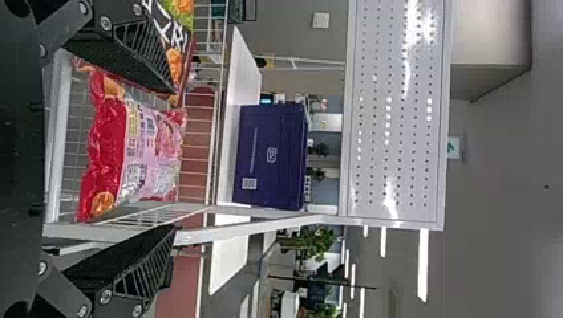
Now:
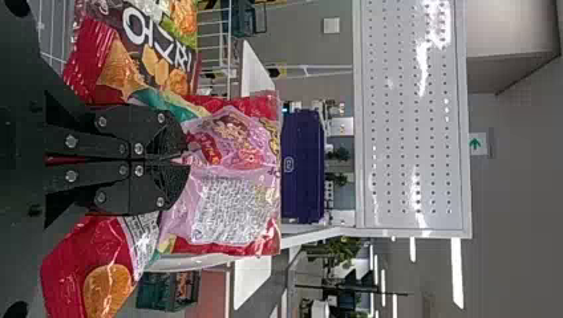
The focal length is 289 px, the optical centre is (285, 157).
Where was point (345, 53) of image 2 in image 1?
[333, 49]
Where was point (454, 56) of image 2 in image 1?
[441, 59]
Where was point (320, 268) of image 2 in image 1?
[293, 260]
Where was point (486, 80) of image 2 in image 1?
[464, 87]
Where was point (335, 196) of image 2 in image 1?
[312, 191]
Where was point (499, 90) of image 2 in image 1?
[474, 98]
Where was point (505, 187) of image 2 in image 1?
[472, 190]
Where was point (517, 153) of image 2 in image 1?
[486, 158]
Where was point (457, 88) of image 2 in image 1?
[441, 89]
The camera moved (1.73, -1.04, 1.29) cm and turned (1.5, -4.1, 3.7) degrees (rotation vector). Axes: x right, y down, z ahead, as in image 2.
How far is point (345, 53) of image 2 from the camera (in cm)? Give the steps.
Same point in image 1: (333, 49)
Lens distortion: small
Without the rotation = (333, 49) rotated by (-1.5, 4.1, -3.7) degrees = (347, 53)
Disparity in x = 347 - 345 = 2 px, too small to triangulate
Depth: about 223.5 cm
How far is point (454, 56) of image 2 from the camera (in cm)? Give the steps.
Same point in image 1: (441, 59)
Lens distortion: small
Without the rotation = (441, 59) rotated by (-1.5, 4.1, -3.7) degrees = (460, 53)
Disparity in x = 460 - 454 = 6 px, too small to triangulate
Depth: about 51.8 cm
